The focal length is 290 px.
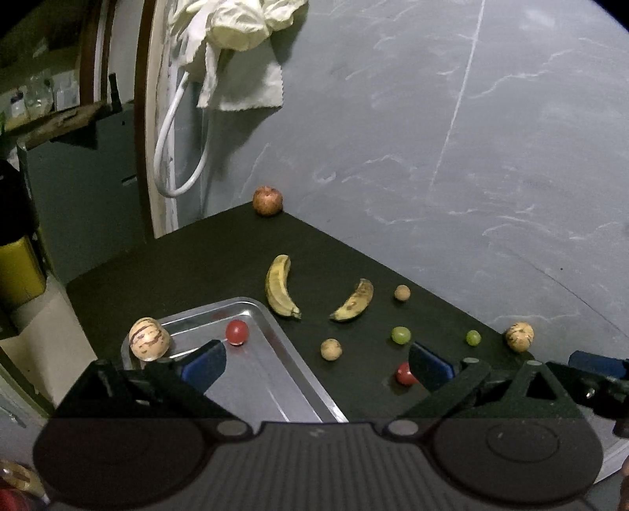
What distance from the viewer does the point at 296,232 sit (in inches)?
23.22

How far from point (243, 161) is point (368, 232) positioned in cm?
35.7

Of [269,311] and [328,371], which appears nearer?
[328,371]

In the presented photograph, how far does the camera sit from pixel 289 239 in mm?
564

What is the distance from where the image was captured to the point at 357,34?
1.230ft

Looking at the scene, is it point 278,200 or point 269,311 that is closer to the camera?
point 269,311

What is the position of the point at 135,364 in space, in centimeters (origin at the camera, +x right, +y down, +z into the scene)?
(-22.0, 11.1, 28.5)

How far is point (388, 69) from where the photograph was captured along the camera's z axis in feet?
1.261

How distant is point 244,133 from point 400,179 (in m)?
0.390

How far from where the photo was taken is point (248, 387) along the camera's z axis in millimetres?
313

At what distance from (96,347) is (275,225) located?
415mm

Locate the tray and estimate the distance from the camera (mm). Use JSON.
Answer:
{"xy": [256, 377], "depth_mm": 325}

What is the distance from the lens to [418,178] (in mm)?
449

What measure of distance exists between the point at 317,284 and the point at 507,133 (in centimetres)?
39.0

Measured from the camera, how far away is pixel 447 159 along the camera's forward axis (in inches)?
15.95

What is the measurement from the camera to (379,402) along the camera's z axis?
1.076ft

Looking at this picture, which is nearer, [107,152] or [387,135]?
[387,135]

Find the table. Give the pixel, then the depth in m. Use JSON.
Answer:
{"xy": [197, 267], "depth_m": 0.451}

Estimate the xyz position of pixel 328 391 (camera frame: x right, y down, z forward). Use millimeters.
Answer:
(11, 145, 330)
